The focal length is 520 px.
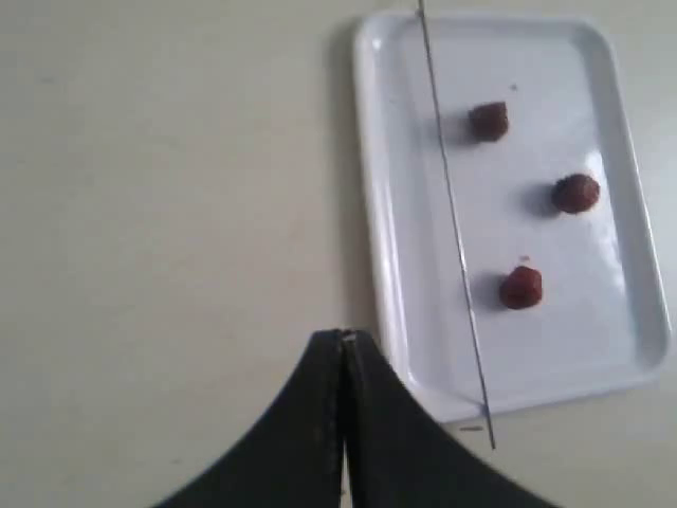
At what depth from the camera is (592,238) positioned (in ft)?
1.129

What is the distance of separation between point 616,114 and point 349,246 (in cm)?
21.3

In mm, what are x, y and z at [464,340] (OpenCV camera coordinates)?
(76, 65, 311)

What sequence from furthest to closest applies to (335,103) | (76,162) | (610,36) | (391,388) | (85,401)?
(610,36)
(335,103)
(76,162)
(85,401)
(391,388)

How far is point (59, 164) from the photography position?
11.06 inches

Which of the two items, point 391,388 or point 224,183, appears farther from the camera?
point 224,183

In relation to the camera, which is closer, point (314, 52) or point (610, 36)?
point (314, 52)

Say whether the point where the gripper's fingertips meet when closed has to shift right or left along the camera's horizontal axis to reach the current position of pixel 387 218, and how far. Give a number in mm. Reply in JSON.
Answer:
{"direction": "right", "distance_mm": 29}

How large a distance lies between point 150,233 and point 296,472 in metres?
0.241

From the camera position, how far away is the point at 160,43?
308 mm

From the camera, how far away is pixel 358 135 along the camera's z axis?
12.74 inches

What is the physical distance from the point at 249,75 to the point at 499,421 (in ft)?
0.835

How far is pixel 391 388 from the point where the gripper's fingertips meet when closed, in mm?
32

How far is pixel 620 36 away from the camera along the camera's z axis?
1.275ft

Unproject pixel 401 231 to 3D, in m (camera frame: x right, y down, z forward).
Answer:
(0.039, 0.001, 0.315)

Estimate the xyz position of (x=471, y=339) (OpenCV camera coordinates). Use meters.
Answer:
(0.080, 0.065, 0.312)

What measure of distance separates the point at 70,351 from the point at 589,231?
12.46 inches

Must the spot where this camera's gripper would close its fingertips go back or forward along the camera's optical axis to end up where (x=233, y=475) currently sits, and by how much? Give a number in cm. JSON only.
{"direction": "back", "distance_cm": 5.5}

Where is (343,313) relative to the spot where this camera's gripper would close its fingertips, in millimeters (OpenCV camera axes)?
(2, 16, 179)

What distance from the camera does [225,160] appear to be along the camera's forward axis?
0.302m

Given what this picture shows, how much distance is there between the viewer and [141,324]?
274 millimetres

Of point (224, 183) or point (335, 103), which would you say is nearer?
point (224, 183)

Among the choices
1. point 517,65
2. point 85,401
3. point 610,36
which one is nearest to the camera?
point 85,401

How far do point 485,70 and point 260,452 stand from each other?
0.333m

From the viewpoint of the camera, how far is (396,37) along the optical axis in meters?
0.343

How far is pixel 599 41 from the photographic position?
0.372m

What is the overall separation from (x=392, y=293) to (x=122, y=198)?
0.160 metres
